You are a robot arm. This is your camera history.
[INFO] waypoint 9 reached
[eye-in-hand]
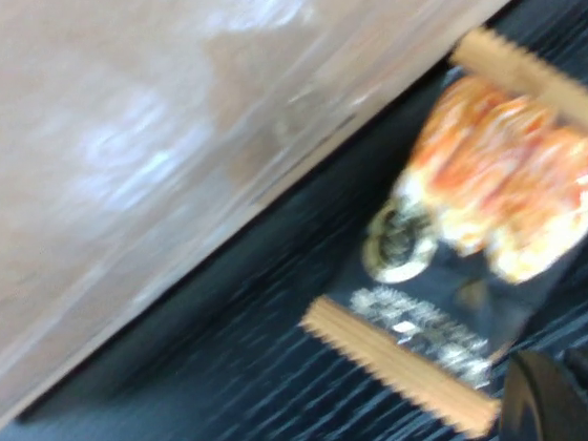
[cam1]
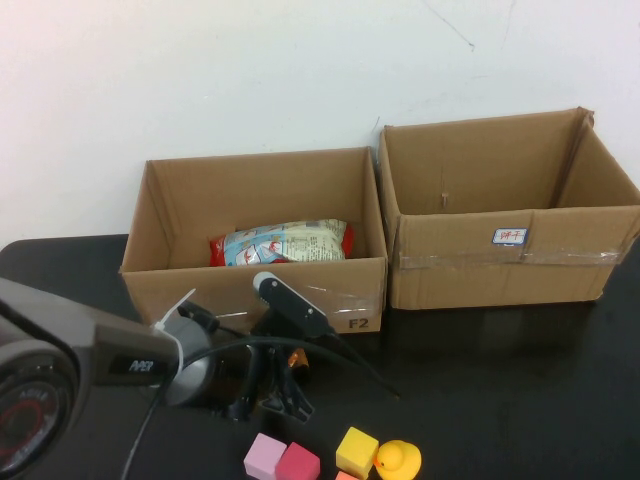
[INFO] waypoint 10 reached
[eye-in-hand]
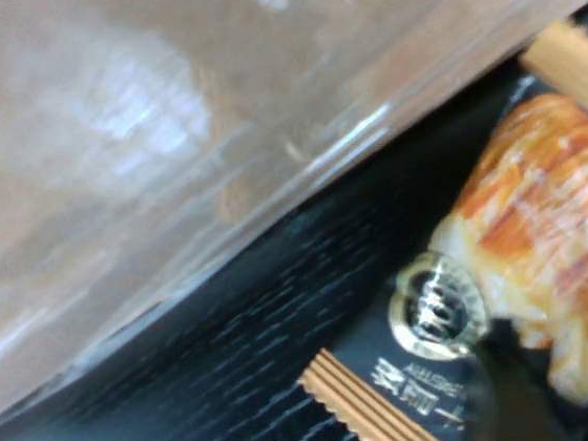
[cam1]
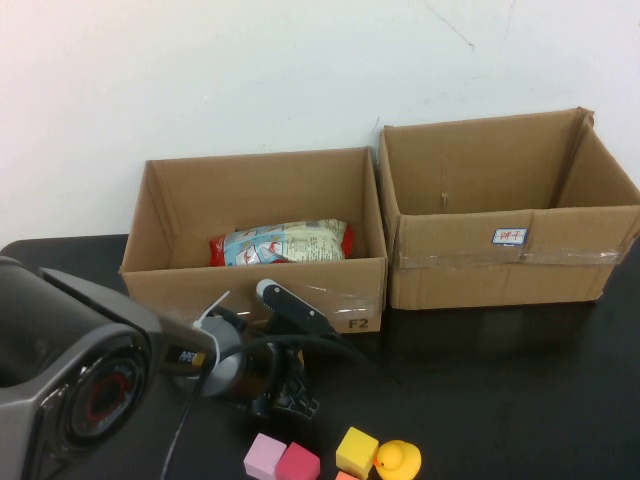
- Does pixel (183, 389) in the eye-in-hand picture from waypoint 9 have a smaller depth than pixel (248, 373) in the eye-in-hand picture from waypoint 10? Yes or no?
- no
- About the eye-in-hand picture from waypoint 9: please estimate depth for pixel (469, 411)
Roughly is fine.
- 6 inches
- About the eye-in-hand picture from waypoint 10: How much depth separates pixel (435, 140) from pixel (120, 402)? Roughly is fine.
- 1 inch
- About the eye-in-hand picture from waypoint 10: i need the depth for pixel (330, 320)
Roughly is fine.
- 6 inches
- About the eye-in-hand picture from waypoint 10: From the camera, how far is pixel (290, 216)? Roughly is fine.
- 6 inches
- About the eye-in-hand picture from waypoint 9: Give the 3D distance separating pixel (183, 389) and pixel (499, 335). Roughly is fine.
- 4 inches
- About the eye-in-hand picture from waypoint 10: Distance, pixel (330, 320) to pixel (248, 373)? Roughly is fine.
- 1 inch
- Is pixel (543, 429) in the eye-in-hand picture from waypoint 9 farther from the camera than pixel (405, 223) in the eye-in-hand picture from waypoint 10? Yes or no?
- no
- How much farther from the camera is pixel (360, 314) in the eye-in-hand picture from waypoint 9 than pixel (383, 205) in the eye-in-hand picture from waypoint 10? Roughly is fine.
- 1 inch
